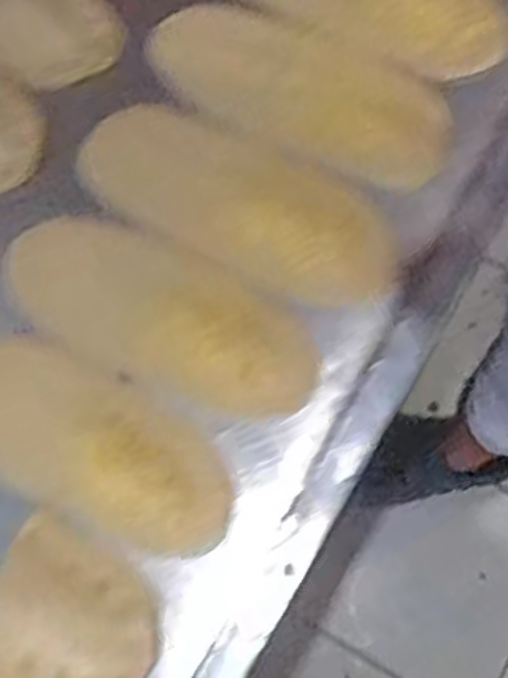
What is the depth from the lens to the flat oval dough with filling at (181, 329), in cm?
58.0
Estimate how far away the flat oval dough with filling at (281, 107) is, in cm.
64.3
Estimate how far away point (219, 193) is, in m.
0.601
